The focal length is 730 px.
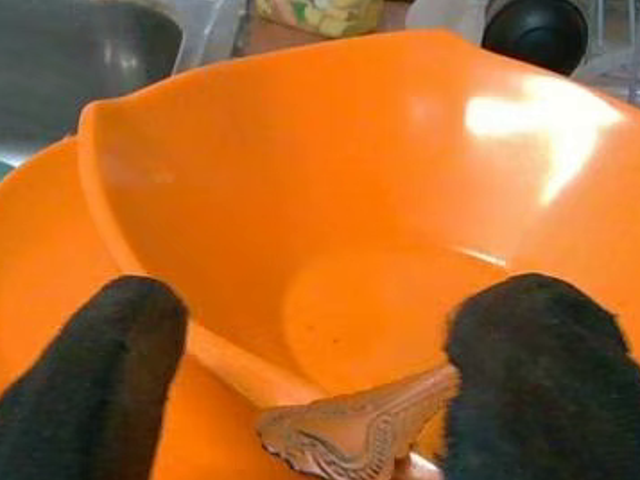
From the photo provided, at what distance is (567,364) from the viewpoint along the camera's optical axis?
81mm

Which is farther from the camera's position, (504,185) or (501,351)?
(504,185)

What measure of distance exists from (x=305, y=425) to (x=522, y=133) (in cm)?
16.0

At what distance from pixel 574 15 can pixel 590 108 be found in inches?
4.17

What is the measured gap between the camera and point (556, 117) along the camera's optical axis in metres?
0.25

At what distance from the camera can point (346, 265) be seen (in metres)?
0.24

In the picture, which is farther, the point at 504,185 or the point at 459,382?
the point at 504,185

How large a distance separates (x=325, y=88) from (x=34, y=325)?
0.407 feet

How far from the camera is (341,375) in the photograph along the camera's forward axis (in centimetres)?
20.4

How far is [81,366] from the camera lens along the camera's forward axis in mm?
74

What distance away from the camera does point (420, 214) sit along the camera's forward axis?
0.829 ft

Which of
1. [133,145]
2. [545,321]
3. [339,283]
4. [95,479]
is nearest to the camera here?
[95,479]

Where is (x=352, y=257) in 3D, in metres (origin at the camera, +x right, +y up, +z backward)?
(0.010, -0.006, -0.242)

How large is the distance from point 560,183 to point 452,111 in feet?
0.14

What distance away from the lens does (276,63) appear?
0.24 m

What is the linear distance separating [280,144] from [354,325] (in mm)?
64

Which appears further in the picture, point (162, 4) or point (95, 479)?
point (162, 4)

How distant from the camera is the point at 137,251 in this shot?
0.15 metres

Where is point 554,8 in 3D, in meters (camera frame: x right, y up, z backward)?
(0.105, 0.104, -0.331)

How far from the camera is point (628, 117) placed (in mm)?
241

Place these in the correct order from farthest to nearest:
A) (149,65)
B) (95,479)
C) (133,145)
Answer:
(149,65), (133,145), (95,479)

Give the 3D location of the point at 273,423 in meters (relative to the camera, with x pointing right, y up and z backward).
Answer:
(-0.009, -0.033, -0.130)

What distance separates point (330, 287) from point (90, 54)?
335 millimetres
